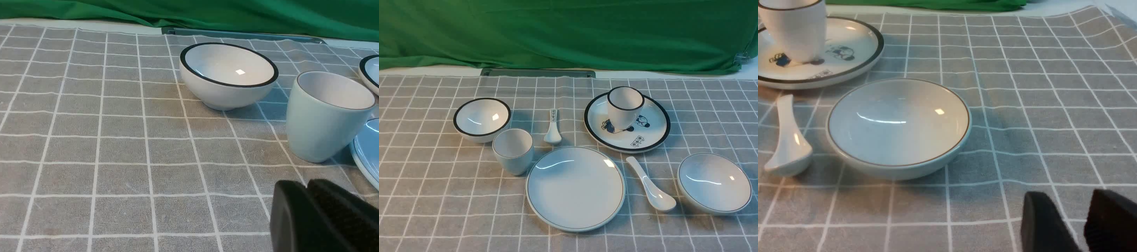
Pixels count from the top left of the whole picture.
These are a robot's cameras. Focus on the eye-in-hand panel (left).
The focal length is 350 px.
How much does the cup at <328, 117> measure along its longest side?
roughly 93 mm

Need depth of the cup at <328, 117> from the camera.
roughly 317 mm

